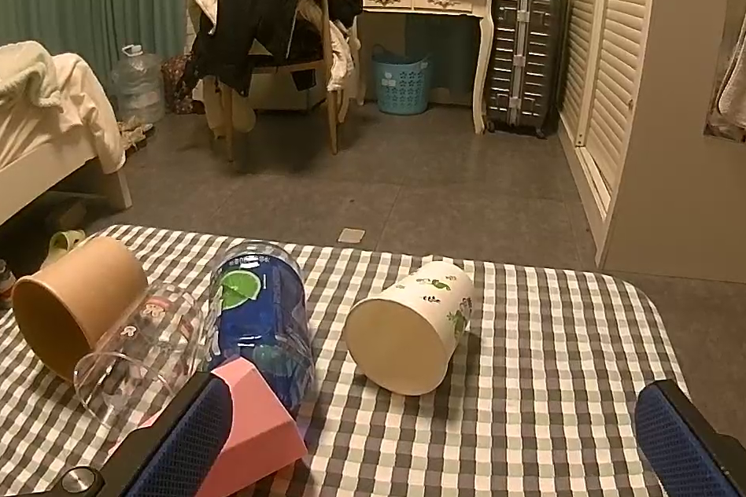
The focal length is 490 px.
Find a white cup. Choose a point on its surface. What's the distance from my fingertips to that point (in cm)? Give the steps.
Where the fingertips would meet: pixel (440, 372), depth ≈ 12.9 cm
White cup: pixel (403, 333), depth ≈ 29.4 cm
Forward = object depth - fingertip depth = 29.4 - 12.9 = 16.5 cm
Right of the fingertips ≈ -2.1 cm
Down from the fingertips ≈ 2.2 cm
Total distance = √(forward² + right² + down²) = √(16.5² + (-2.1)² + 2.2²) = 16.8 cm
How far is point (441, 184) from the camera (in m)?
1.859
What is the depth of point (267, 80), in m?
2.334
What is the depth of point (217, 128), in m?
1.982
